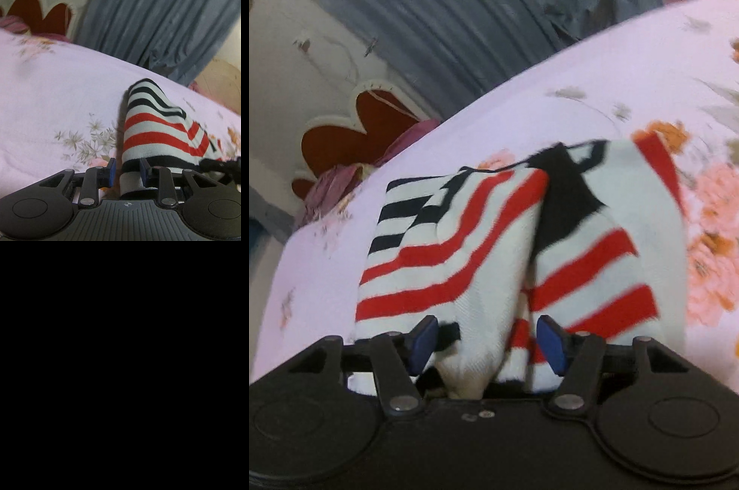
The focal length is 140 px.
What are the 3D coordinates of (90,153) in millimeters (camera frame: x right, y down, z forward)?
(-41, 43, 180)

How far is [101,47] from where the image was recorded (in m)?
1.320

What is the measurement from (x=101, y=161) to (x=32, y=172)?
0.301ft

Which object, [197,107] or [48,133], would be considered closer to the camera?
[48,133]

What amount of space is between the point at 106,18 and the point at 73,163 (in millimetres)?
1441

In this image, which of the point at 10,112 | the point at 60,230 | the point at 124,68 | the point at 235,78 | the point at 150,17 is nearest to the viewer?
the point at 60,230

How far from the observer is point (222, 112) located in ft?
1.775

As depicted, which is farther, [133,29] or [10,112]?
[133,29]

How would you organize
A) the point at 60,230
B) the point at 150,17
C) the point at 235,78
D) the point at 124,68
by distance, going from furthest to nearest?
the point at 235,78 > the point at 150,17 > the point at 124,68 > the point at 60,230

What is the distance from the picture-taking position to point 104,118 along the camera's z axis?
234 millimetres

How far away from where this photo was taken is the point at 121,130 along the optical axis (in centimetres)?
23.3

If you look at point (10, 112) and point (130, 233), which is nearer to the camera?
point (130, 233)

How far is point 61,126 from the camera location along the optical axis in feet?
0.619

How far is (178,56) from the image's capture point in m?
1.235

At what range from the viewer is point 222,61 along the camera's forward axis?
4.374ft

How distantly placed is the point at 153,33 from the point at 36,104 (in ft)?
4.652

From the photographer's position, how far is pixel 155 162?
0.475 ft

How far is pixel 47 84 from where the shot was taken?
23.6 cm

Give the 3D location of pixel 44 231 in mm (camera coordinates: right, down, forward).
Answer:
(-31, 43, 35)

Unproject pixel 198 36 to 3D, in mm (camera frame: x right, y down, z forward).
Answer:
(773, -875, 1071)

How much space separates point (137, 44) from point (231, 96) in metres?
1.634

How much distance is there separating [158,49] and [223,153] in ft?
4.236

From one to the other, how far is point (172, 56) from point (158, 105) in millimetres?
1319
